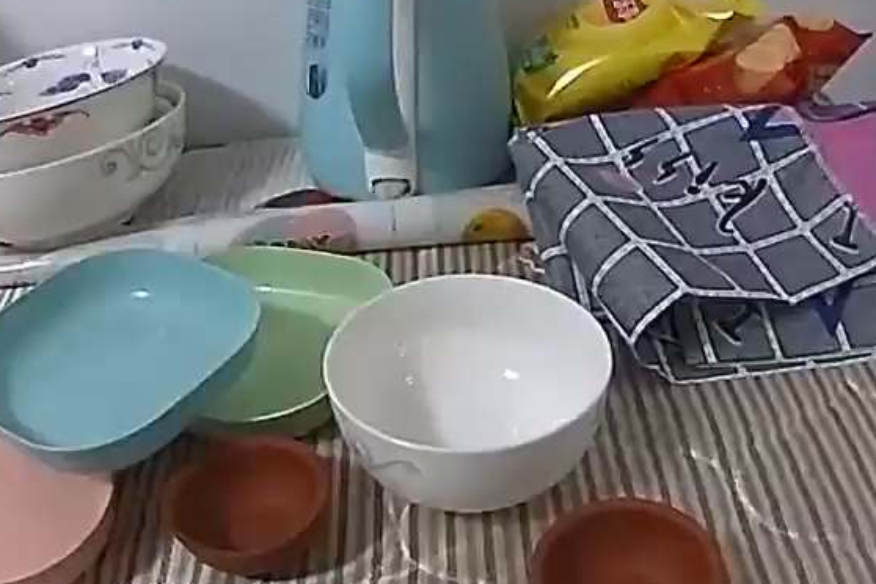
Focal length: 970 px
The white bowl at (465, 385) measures 12 centimetres across.
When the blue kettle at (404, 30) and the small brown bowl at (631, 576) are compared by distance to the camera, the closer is the small brown bowl.
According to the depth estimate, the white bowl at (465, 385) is 45 centimetres from the camera.
